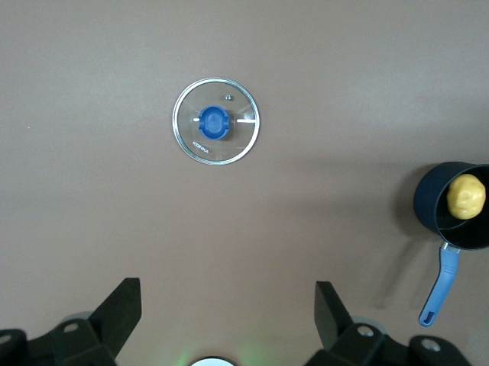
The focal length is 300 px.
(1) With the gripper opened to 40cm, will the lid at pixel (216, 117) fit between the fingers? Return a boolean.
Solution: True
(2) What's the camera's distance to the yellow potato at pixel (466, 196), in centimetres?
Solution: ~56.5cm.
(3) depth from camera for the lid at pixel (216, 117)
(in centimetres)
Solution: ~53.8cm.
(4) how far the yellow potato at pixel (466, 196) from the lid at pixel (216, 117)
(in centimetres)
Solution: ~49.9cm.
